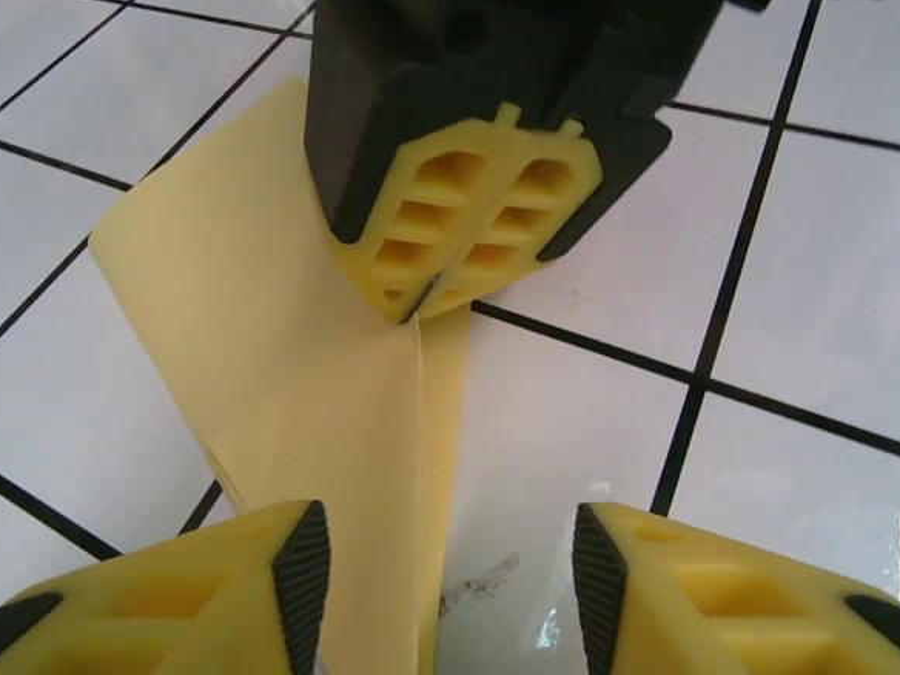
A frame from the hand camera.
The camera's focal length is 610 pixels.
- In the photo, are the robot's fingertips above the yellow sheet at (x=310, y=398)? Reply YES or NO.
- NO
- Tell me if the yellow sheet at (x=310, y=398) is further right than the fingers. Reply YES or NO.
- NO
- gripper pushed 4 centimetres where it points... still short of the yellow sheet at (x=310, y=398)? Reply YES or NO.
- YES
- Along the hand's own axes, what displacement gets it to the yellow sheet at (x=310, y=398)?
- 3.7 centimetres to the left, 2.2 centimetres down and 6.8 centimetres forward
